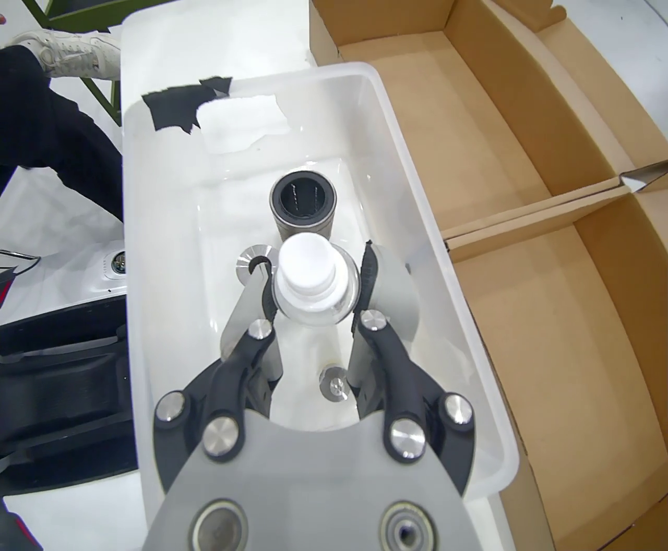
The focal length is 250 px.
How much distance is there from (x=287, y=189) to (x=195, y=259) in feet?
0.393

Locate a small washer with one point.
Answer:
(251, 260)

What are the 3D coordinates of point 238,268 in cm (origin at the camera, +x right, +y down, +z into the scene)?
(-6.9, 0.5, 19.3)

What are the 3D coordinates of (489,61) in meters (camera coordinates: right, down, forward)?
(0.205, -0.255, 0.294)

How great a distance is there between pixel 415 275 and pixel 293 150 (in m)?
0.175

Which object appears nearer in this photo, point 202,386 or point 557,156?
point 202,386

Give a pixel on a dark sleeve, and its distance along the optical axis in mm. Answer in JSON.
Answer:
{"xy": [302, 208], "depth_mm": 232}

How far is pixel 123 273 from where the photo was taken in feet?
1.490

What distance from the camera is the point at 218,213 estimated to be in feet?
0.851

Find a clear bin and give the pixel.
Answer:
(412, 178)

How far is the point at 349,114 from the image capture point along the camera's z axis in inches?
8.92

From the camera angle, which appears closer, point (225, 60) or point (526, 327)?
point (526, 327)

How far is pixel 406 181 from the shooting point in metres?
0.170

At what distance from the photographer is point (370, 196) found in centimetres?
24.4

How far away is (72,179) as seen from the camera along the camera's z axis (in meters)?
0.494

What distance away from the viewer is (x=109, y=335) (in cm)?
56.0

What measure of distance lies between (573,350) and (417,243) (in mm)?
216

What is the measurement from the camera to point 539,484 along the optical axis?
197 mm

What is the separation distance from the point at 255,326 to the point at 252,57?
0.387m
